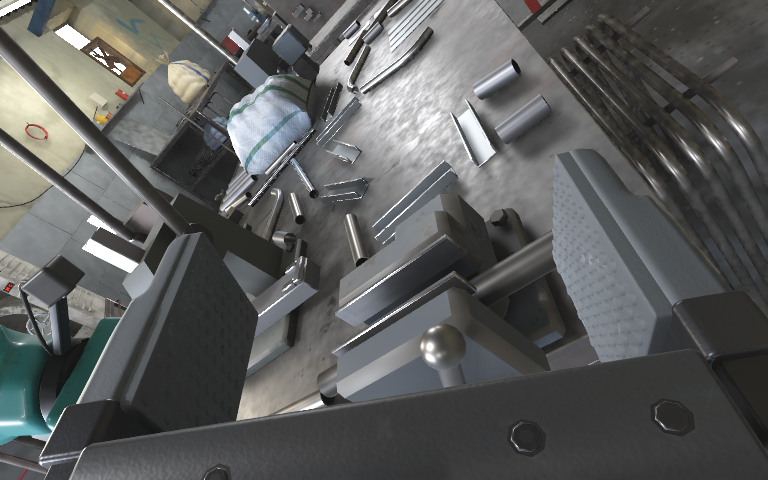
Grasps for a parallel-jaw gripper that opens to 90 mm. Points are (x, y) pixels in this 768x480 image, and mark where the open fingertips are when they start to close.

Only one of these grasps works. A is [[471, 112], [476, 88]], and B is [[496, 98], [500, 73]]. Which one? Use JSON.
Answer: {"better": "B", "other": "slips"}

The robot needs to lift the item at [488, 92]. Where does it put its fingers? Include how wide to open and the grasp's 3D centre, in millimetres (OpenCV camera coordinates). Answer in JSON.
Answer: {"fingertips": [[473, 100], [528, 68]], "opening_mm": 87, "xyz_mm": [156, -208, 608]}

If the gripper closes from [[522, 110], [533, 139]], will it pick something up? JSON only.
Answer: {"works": true}

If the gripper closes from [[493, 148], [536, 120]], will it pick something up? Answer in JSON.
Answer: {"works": false, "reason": "finger_hits_object"}

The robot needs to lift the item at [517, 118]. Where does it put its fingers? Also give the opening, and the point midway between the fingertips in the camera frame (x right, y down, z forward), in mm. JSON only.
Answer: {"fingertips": [[498, 144], [556, 102]], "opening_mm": 76, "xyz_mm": [164, -133, 518]}

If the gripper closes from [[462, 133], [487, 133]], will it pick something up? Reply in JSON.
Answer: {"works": false, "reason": "too_narrow"}

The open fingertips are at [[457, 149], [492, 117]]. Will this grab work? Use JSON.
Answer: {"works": true}

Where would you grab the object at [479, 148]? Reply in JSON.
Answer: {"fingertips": [[459, 146], [490, 120]]}

